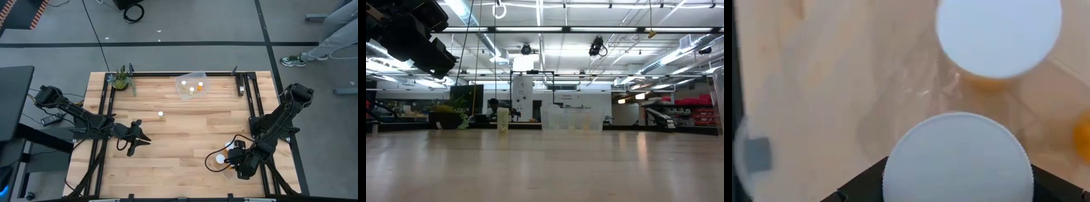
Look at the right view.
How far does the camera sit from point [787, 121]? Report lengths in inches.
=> 7.9 inches
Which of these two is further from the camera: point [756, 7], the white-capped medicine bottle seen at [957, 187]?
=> point [756, 7]
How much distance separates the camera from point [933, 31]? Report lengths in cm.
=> 17.7 centimeters
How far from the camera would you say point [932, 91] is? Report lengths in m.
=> 0.175 meters
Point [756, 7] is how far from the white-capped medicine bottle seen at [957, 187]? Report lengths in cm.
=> 20.3 centimeters
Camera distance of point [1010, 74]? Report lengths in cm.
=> 9.7 centimeters
